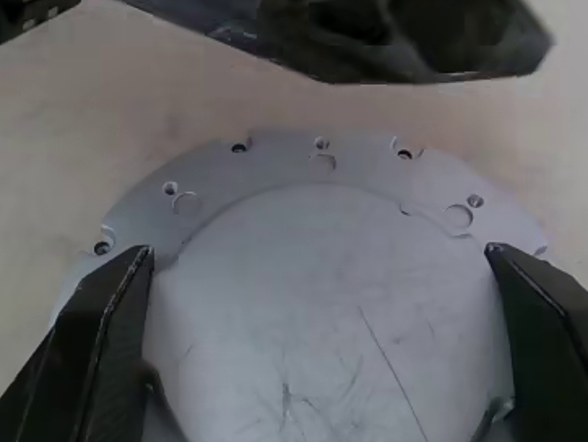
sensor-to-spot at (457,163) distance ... 0.12 m
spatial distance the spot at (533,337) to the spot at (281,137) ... 0.06 m
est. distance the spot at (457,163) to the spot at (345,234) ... 0.03 m
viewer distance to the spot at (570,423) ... 0.08 m
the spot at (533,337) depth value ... 0.09 m
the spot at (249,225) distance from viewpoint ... 0.11 m
